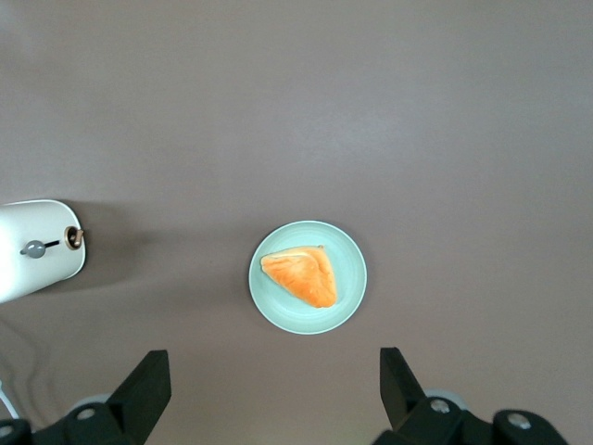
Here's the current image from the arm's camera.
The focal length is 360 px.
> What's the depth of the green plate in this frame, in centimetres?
62.5 cm
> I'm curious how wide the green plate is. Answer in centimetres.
20.0 cm
